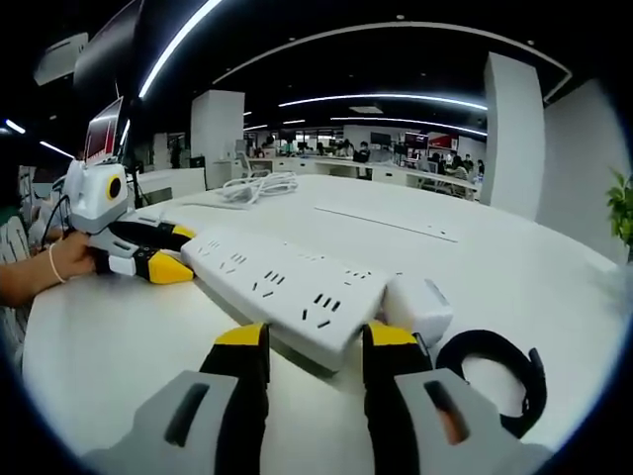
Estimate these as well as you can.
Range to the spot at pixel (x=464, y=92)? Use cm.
254.2
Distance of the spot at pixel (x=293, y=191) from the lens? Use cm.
61.9
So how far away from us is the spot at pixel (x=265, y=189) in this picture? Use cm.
53.4
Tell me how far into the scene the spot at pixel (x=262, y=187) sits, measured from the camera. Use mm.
492
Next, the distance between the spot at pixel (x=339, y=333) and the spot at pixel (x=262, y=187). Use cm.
44.6
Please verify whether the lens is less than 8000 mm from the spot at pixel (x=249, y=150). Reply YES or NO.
YES
